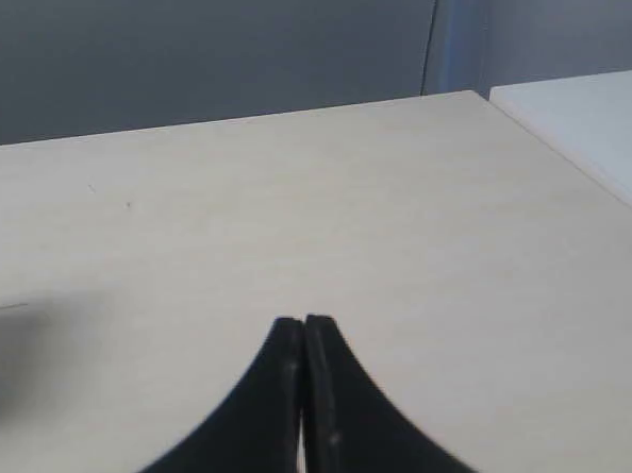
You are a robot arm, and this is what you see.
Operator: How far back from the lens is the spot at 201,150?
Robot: The camera is 61.3 centimeters from the spot at 201,150.
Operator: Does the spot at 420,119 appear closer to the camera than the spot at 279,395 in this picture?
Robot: No
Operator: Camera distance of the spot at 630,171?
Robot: Estimated at 53.7 centimeters.
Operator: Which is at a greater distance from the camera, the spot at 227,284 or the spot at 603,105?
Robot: The spot at 603,105, I'd say.
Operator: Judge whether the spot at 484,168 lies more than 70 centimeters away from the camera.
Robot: No
